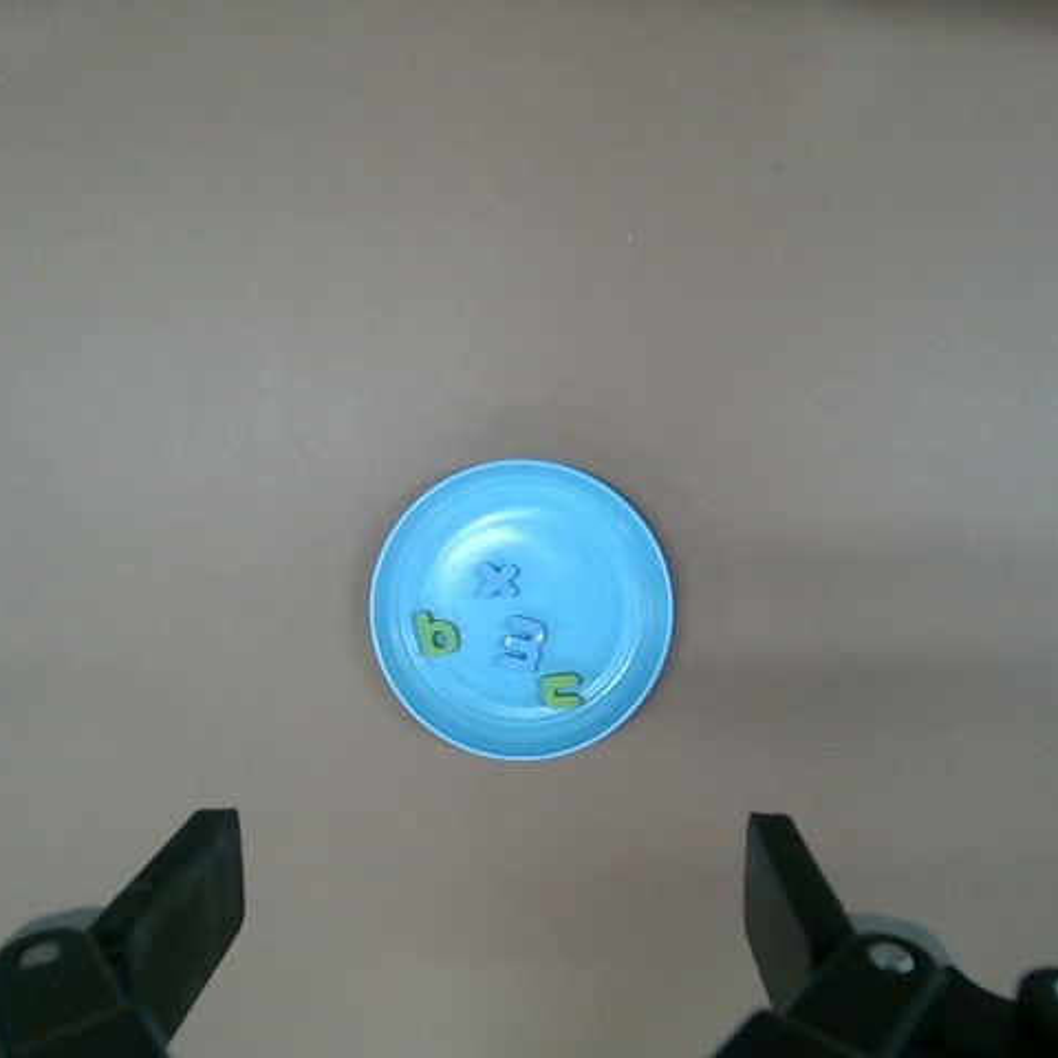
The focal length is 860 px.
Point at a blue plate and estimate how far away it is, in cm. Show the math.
Pixel: (523, 585)
Endpoints: (371, 610), (673, 610)
Size in pixels = 673 - 371 = 302 px
Actual size ≈ 20.0 cm
Distance from the camera = focal length * actual size / size in pixels = 860 * 20.0 / 302 = 57.0 cm
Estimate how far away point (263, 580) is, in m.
0.592
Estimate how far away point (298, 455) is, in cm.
58.6
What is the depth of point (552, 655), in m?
0.585
